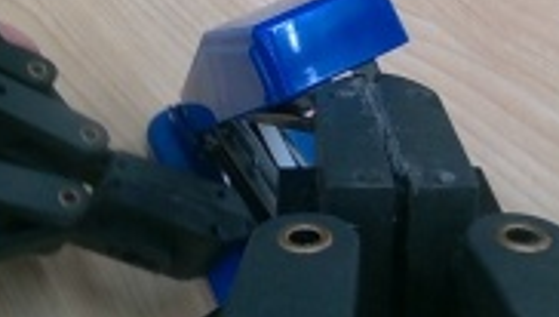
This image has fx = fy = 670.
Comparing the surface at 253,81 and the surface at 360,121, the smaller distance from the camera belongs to the surface at 360,121.
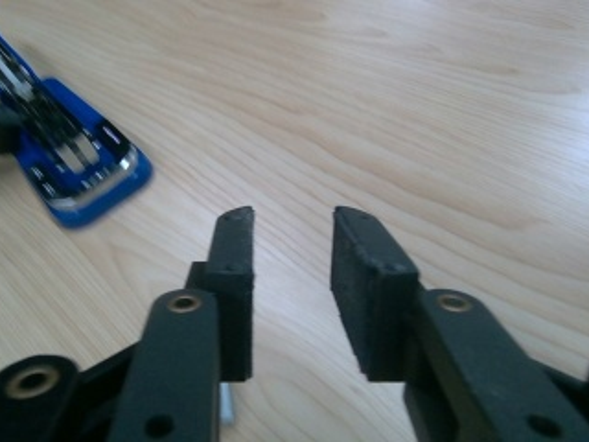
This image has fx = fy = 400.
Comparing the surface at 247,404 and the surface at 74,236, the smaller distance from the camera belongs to the surface at 247,404.
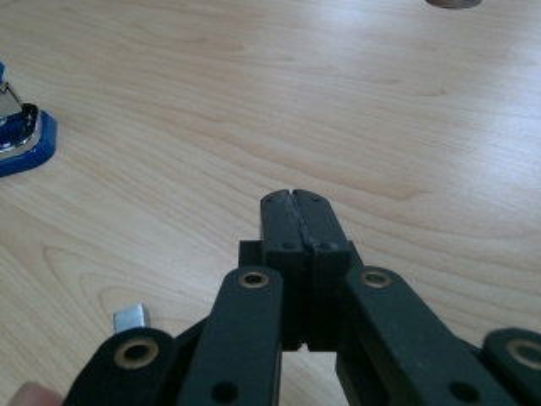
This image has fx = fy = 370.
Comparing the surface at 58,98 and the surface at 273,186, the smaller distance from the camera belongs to the surface at 273,186.
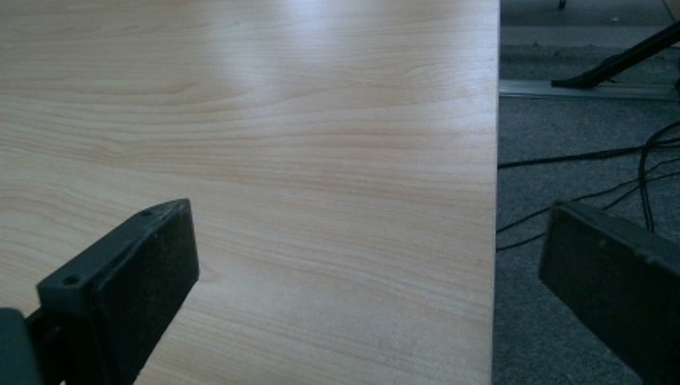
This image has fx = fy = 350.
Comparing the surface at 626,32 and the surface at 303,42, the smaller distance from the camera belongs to the surface at 303,42.
